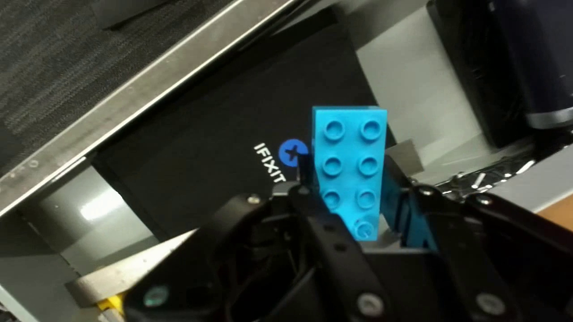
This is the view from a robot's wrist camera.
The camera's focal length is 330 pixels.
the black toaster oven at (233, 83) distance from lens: no black toaster oven in this image
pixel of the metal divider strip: (130, 268)
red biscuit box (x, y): no red biscuit box in view
